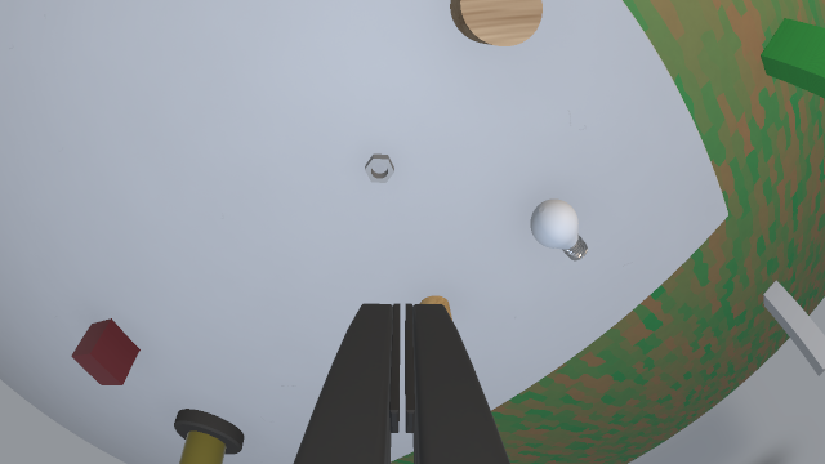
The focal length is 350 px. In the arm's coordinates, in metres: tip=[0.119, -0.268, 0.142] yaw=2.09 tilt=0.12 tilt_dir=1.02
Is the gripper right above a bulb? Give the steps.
Bulb: pixel (558, 228)
Where the gripper would land: (392, 150)
Offset right in the image: about 0.086 m
Offset up in the image: about -0.032 m
Image right, in the arm's axes = (cos(yaw), sin(yaw)) = (cos(2.09), sin(2.09)) = (-0.496, 0.868)
Image up, in the arm's axes = (-sin(yaw), cos(yaw)) = (-0.868, -0.496)
Move = offset right * image right + offset up * image up = 0.086 * (-0.496, 0.868) + (-0.032) * (-0.868, -0.496) = (-0.015, 0.091) m
Goal = tip + move = (0.119, -0.268) + (-0.015, 0.091) = (0.104, -0.177) m
Distance to move = sqrt((-0.015)^2 + 0.091^2) = 0.092 m
Lined up (within 0.02 m)? 0.092 >= 0.02, so no
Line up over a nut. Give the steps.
Nut: pixel (378, 175)
Where the gripper would land: (392, 150)
Offset right in the image: about -0.007 m
Offset up in the image: about -0.012 m
Image right, in the arm's axes = (cos(yaw), sin(yaw)) = (cos(2.09), sin(2.09)) = (-0.496, 0.868)
Image up, in the arm's axes = (-sin(yaw), cos(yaw)) = (-0.868, -0.496)
Move = offset right * image right + offset up * image up = -0.007 * (-0.496, 0.868) + (-0.012) * (-0.868, -0.496) = (0.014, 0.000) m
Goal = tip + move = (0.119, -0.268) + (0.014, 0.000) = (0.133, -0.268) m
Distance to move = sqrt(0.014^2 + 0.000^2) = 0.014 m
Lined up already (within 0.02 m)? 0.014 < 0.02, so yes
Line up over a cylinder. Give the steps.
Cylinder: pixel (496, 19)
Where the gripper would land: (392, 150)
Offset right in the image: about 0.041 m
Offset up in the image: about 0.066 m
Image right, in the arm's axes = (cos(yaw), sin(yaw)) = (cos(2.09), sin(2.09)) = (-0.496, 0.868)
Image up, in the arm's axes = (-sin(yaw), cos(yaw)) = (-0.868, -0.496)
Move = offset right * image right + offset up * image up = 0.041 * (-0.496, 0.868) + 0.066 * (-0.868, -0.496) = (-0.078, 0.003) m
Goal = tip + move = (0.119, -0.268) + (-0.078, 0.003) = (0.041, -0.265) m
Distance to move = sqrt((-0.078)^2 + 0.003^2) = 0.078 m
Lined up already (within 0.02 m)? 0.078 >= 0.02, so no
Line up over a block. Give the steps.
Block: pixel (106, 353)
Where the gripper would land: (392, 150)
Offset right in the image: about -0.256 m
Offset up in the image: about -0.148 m
Image right, in the arm's axes = (cos(yaw), sin(yaw)) = (cos(2.09), sin(2.09)) = (-0.496, 0.868)
Image up, in the arm's axes = (-sin(yaw), cos(yaw)) = (-0.868, -0.496)
Move = offset right * image right + offset up * image up = -0.256 * (-0.496, 0.868) + (-0.148) * (-0.868, -0.496) = (0.255, -0.149) m
Goal = tip + move = (0.119, -0.268) + (0.255, -0.149) = (0.374, -0.417) m
Distance to move = sqrt(0.255^2 + (-0.149)^2) = 0.295 m
Lined up already (within 0.02 m)? 0.295 >= 0.02, so no
